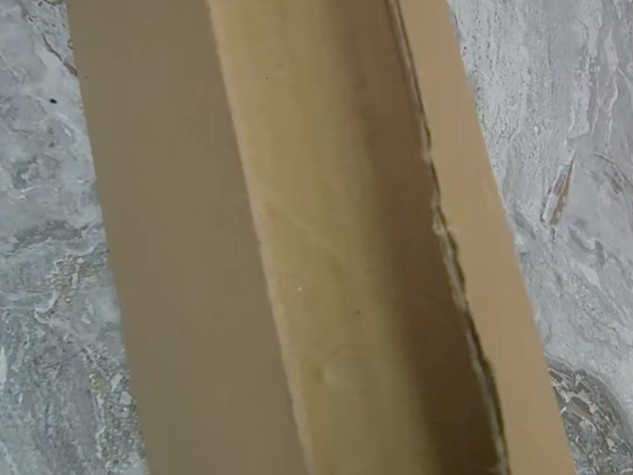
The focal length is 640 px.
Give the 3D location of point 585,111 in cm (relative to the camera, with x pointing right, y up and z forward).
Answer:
(17.6, 7.7, 40.1)

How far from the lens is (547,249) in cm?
35.5

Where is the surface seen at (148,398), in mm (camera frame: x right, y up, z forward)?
(-52, -49, 215)

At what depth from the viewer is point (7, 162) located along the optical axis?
0.263 meters

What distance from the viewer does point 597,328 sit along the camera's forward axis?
0.354m

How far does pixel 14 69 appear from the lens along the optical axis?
10.79 inches

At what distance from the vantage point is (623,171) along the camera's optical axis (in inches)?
15.74

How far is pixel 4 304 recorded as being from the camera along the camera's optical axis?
0.248 m

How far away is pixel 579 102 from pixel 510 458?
1.177 feet

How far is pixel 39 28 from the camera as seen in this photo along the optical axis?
0.283 meters

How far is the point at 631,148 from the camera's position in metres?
0.409

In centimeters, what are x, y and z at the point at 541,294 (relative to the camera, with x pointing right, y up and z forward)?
(12.6, -3.0, 34.4)

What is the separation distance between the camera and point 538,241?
0.355m
